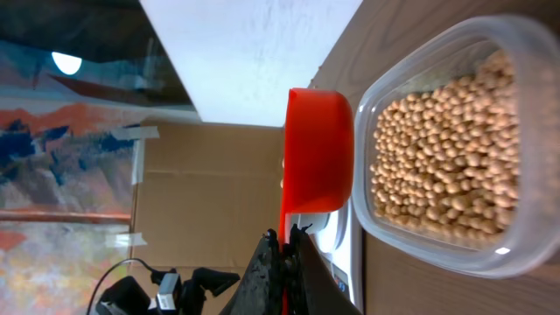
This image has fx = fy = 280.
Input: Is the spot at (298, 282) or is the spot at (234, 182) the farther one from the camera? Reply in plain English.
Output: Farther: the spot at (234, 182)
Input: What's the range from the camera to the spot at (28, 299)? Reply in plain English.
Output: I'd estimate 108.5cm.
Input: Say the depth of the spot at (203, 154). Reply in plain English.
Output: The camera is 123.1cm from the spot at (203, 154).
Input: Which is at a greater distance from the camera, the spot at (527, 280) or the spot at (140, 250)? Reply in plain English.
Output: The more distant is the spot at (140, 250).
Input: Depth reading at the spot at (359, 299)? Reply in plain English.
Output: Close to 36.9cm.
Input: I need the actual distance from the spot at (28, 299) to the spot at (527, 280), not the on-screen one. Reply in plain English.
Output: Straight line: 151.6cm.
